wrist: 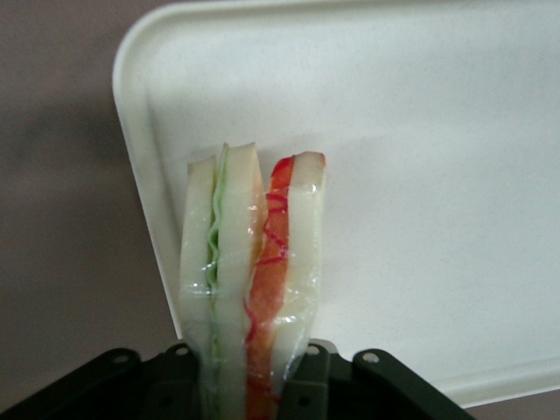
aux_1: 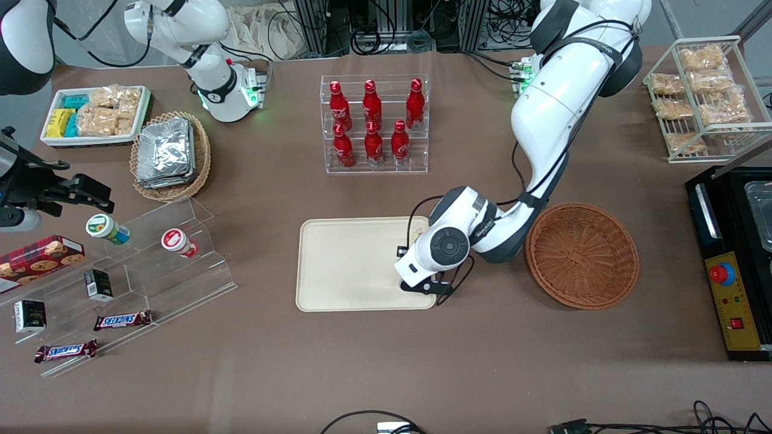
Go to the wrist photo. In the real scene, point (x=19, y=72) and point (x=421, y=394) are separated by 0.190 m, point to point.
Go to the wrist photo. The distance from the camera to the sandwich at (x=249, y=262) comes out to 0.110 m.
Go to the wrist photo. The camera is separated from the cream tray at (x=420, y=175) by 0.186 m.
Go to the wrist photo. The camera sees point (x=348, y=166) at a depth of 0.177 m.
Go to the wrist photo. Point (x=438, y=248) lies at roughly 0.205 m from the camera.
